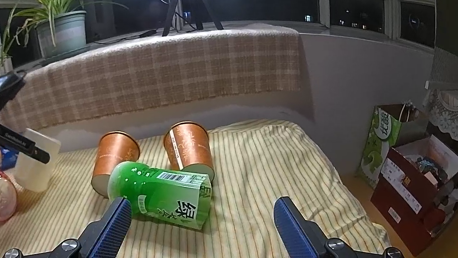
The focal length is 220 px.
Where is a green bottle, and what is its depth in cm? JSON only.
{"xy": [176, 197], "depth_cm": 22.0}
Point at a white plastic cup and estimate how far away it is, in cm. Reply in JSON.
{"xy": [31, 174], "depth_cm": 27.9}
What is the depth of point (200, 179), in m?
0.233
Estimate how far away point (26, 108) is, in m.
0.381
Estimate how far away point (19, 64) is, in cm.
79.0
